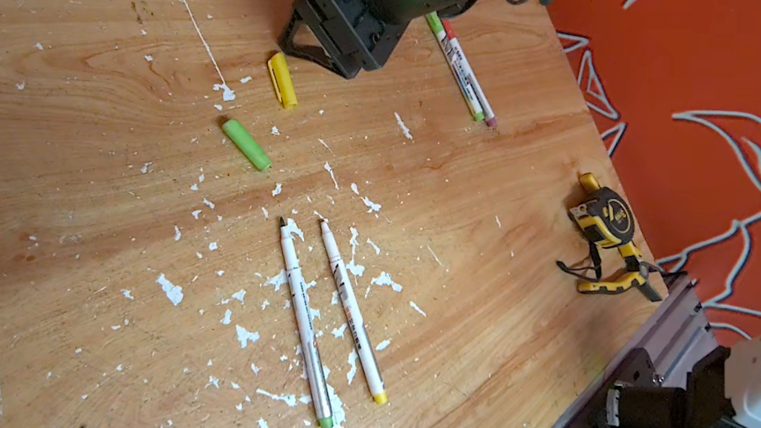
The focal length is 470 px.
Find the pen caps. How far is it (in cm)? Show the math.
Location: (246, 143)
Edge pixels: (226, 121), (268, 168)
Span in the image = sqrt((268 - 226)**2 + (168 - 121)**2) = 63 px
Actual span ~ 4.3 cm
Distance = focal length * actual span / span in the image = 470 * 4.3 / 63 = 32.1 cm
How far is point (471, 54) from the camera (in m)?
0.540
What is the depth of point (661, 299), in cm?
60.0
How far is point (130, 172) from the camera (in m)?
0.294
